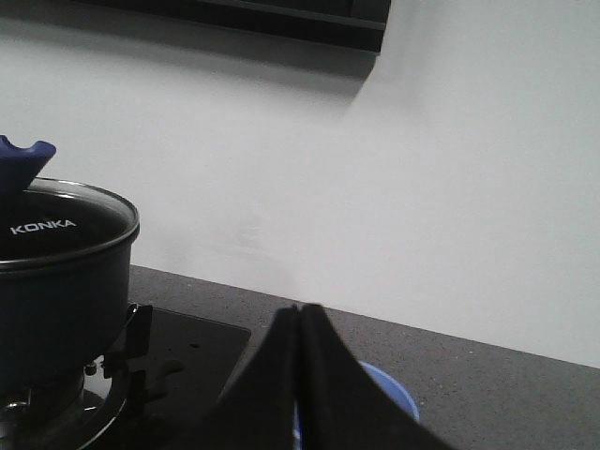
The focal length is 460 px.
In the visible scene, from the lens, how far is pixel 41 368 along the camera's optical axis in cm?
25.8

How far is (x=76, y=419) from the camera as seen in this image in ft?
1.06

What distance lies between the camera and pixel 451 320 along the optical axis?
581mm

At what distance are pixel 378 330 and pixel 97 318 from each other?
0.35m

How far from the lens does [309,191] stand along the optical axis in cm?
55.1

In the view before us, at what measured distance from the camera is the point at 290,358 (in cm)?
8.6

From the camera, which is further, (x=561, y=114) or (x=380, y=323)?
(x=380, y=323)

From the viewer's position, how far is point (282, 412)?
0.227 ft

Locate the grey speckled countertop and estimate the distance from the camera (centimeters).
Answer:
(487,375), 50.3 centimeters

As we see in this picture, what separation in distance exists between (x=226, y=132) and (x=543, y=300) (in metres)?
0.43

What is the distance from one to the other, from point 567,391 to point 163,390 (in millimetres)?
422

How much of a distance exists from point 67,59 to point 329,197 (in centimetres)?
34.5

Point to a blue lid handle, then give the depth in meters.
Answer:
(21, 161), 0.270 meters

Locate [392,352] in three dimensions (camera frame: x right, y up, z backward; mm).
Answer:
(99, -153, -513)

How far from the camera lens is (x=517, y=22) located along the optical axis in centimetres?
47.9

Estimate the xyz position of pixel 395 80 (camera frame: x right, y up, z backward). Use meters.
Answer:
(0.100, 0.148, -0.506)

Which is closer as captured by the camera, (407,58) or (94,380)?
(94,380)

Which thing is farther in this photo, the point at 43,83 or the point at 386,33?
the point at 43,83

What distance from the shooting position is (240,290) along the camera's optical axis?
1.948 feet
